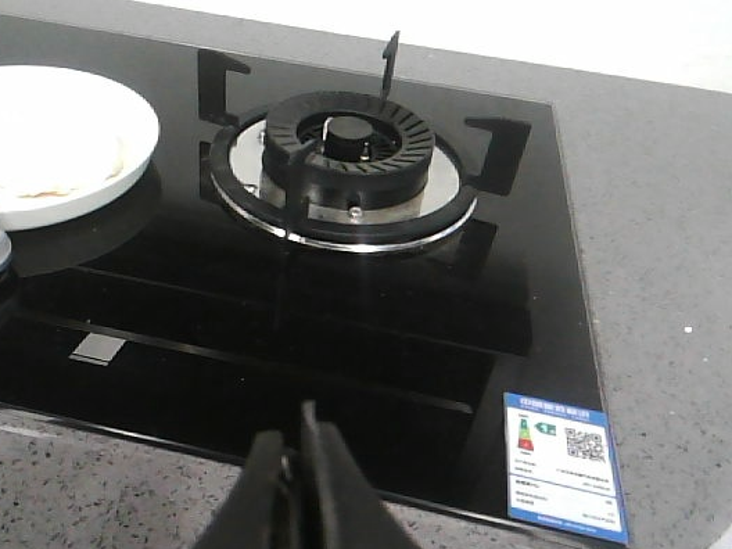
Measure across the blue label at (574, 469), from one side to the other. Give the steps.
Real span ≈ 4.8 cm
Edge pixels: (506, 473), (617, 468)
Span in the image = √((617 − 506)² + (473 − 468)²) = 111 px
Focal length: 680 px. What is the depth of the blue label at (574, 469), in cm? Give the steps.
Distance from the camera = focal length × real span ÷ span in the image = 680 × 4.8 ÷ 111 = 29.4 cm
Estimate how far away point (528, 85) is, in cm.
61.6
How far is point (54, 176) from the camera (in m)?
0.419
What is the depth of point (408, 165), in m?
0.411
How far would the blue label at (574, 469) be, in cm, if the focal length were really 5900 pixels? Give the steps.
Distance from the camera = focal length × real span ÷ span in the image = 5900 × 4.8 ÷ 111 = 255.1 cm
